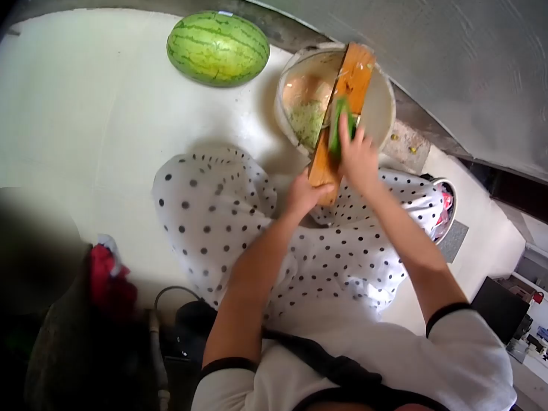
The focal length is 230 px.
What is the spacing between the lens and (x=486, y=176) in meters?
0.997

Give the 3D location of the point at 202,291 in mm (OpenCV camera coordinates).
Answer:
(-129, 147, 365)

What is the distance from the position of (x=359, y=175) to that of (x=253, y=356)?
32.8 centimetres

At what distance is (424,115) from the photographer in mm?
608

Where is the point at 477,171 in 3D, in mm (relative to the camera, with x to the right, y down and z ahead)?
(1207, -210, 962)

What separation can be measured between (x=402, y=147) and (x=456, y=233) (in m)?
0.810

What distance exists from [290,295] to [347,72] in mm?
478

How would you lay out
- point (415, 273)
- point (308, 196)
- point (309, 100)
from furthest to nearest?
point (309, 100), point (308, 196), point (415, 273)

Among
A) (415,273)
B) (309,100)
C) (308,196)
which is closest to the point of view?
(415,273)

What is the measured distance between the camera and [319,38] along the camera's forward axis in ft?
1.475

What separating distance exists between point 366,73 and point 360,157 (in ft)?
0.740

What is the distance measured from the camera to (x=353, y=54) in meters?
0.406

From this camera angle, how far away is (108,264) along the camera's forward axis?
661 millimetres

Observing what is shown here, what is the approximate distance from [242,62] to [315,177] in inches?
12.59

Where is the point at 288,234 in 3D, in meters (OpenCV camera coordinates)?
(0.026, 0.052, 0.414)

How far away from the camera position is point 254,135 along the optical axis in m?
0.685

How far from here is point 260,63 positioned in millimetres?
488

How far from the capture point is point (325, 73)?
2.063ft

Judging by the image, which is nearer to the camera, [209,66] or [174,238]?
[174,238]

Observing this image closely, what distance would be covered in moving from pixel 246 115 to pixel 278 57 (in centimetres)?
21.2

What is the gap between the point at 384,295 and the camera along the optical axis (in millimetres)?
458

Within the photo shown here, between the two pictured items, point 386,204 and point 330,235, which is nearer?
point 386,204

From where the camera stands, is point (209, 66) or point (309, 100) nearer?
point (209, 66)
